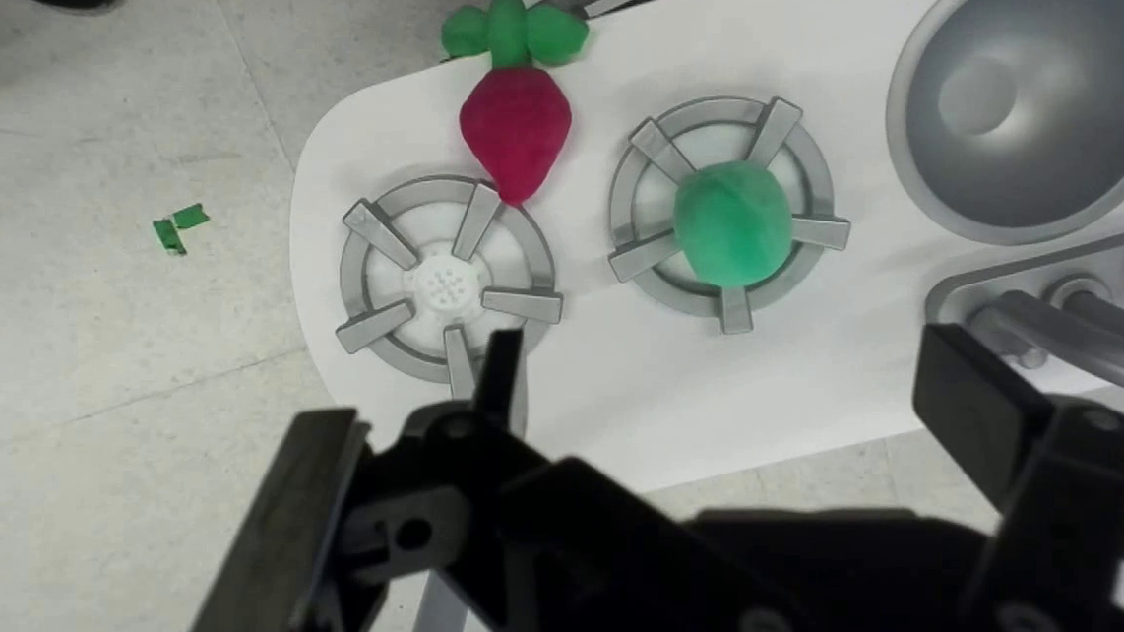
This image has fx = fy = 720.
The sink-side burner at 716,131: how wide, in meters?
approx. 0.135 meters
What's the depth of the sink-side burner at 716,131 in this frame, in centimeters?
approx. 41.7 centimeters
